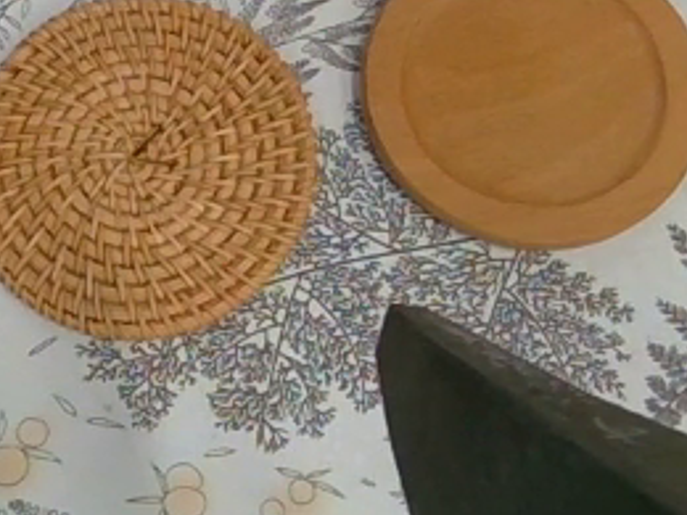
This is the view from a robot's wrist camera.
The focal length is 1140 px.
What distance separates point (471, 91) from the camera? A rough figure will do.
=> 13 in
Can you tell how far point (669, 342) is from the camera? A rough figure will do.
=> 13 in
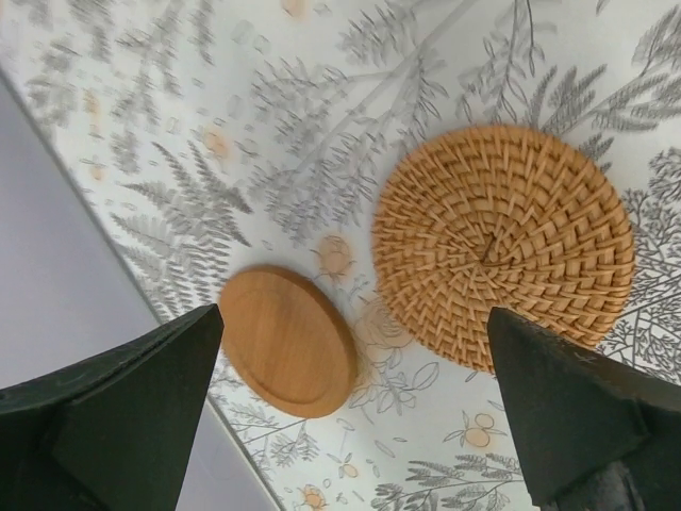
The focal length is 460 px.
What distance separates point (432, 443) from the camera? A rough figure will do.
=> 9 in
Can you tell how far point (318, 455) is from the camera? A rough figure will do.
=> 11 in
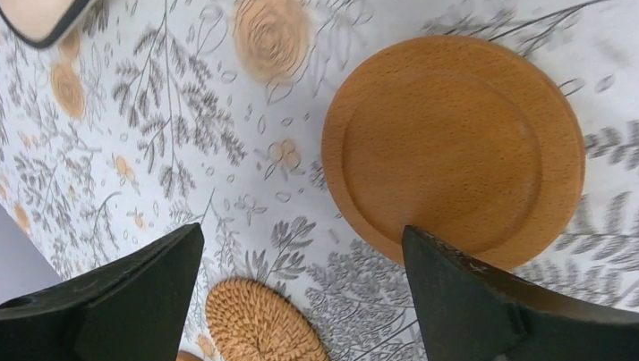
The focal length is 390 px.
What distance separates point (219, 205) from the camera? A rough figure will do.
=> 9 in
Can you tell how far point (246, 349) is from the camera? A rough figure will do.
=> 10 in
